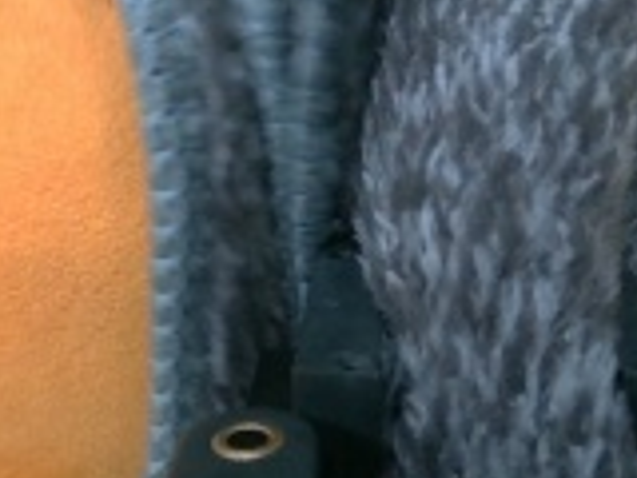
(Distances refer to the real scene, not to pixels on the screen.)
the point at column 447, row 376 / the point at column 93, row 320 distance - 0.045 m
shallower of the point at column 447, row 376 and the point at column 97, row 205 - the point at column 447, row 376
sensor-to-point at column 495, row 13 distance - 0.080 m
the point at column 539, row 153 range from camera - 0.075 m
